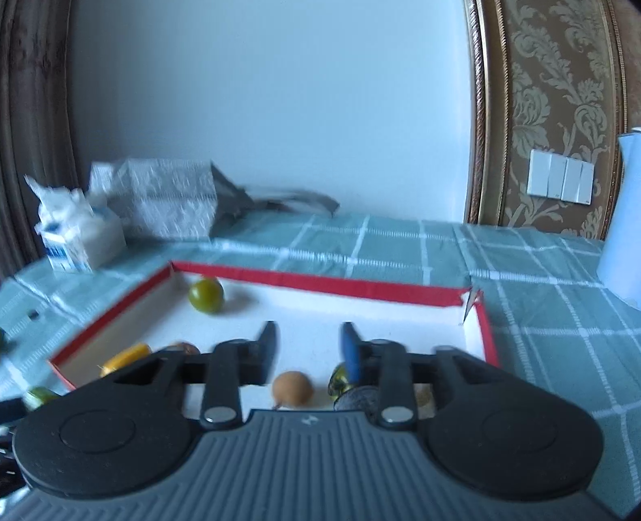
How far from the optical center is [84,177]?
33.14 inches

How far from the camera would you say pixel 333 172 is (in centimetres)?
66.4

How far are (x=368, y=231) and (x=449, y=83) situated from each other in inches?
15.12

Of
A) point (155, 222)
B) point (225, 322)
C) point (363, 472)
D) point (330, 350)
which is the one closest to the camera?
point (363, 472)

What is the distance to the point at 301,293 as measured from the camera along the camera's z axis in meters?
0.283

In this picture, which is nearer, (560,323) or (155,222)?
(560,323)

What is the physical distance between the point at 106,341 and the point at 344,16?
708mm

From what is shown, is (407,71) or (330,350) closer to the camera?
(330,350)

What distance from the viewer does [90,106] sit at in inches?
28.13

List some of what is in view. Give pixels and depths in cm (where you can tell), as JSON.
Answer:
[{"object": "brown fruit", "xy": [292, 389], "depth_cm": 17.6}, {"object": "tray", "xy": [320, 282], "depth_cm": 27.9}, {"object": "white kettle", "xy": [624, 224]}]

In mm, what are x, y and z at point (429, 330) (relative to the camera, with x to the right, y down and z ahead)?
(95, 61, 246)

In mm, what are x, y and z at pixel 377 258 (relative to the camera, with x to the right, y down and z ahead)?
(72, -3, 381)

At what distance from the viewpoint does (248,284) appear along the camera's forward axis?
0.975ft

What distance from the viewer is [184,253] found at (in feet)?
1.323

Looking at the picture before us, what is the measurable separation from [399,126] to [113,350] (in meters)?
0.630

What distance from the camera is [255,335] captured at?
0.822 feet

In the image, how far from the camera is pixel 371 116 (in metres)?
0.589

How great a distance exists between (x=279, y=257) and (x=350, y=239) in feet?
0.367
